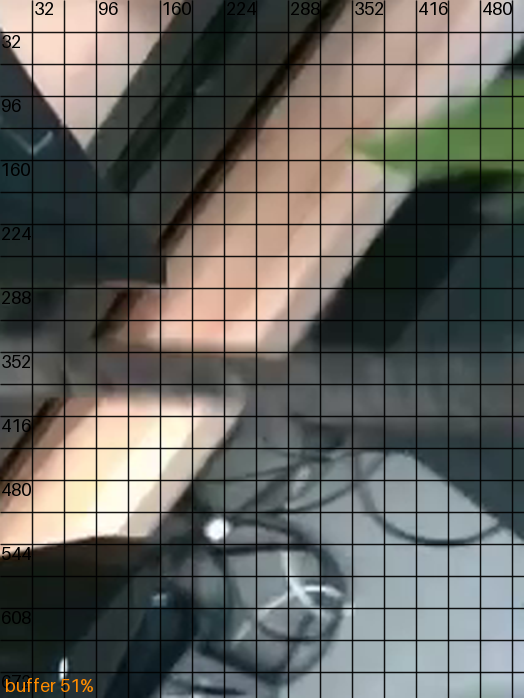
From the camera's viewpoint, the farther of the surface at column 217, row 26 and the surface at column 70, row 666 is the surface at column 217, row 26.
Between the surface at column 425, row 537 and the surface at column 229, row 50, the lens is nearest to the surface at column 229, row 50.
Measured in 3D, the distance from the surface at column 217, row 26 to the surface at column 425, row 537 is thirty-two inches.
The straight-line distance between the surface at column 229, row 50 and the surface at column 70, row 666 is four inches.
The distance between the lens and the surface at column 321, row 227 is six inches.
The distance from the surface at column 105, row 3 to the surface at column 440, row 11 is three inches.
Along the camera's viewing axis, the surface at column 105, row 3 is seven inches out.
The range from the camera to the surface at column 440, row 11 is six inches.
